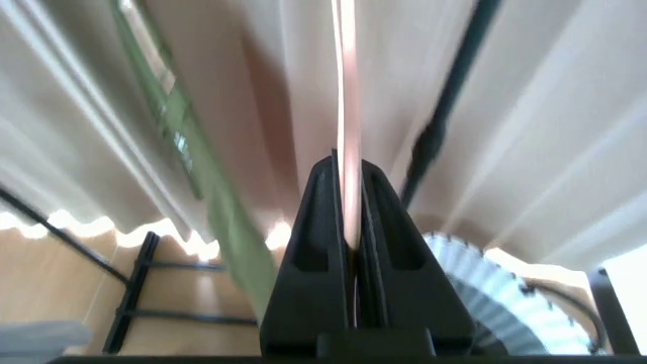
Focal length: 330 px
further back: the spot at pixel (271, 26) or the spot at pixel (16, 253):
The spot at pixel (16, 253).
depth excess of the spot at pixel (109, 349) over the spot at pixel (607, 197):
176 millimeters.
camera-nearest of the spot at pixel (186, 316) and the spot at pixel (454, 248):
The spot at pixel (454, 248).
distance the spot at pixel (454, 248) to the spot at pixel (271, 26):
584 millimeters.
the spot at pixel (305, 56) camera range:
535 millimeters.
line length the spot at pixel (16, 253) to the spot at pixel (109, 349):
478 millimeters.
